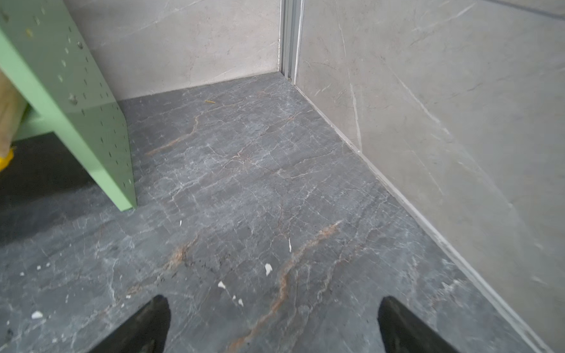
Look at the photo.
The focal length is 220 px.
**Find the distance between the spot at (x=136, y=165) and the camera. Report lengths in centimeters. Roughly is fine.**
I'd say 30 centimeters.

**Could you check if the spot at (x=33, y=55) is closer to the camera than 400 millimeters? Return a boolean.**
true

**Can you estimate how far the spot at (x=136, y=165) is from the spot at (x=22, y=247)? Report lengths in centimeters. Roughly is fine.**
14 centimeters or so.

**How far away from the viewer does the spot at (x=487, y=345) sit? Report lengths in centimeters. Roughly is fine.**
Roughly 19 centimeters.

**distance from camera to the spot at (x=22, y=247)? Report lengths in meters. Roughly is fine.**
About 0.22 meters.

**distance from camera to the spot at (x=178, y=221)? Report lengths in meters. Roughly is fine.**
Close to 0.25 meters.

